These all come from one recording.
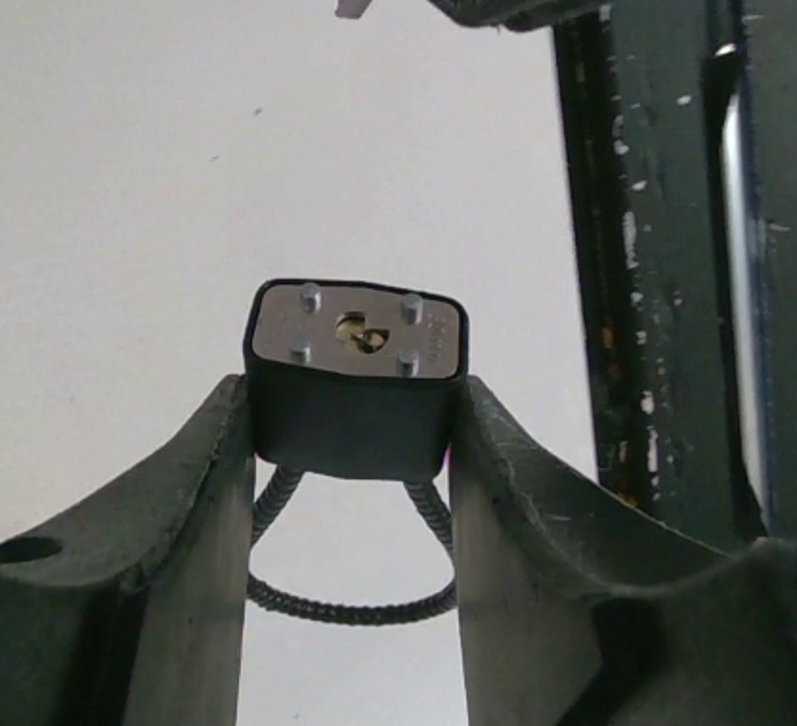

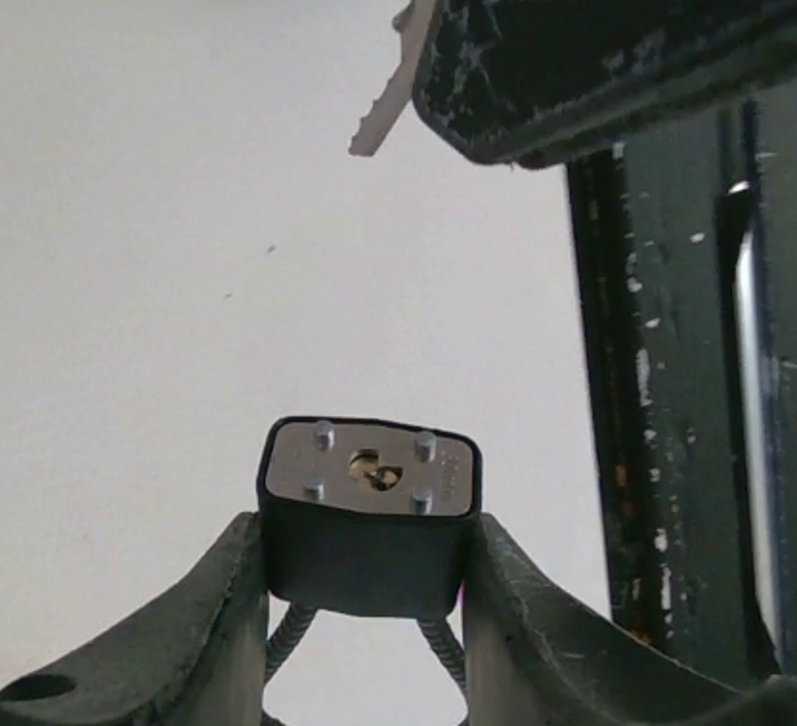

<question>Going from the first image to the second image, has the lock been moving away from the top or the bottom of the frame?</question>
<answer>the top</answer>
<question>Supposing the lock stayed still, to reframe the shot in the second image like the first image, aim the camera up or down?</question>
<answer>down</answer>
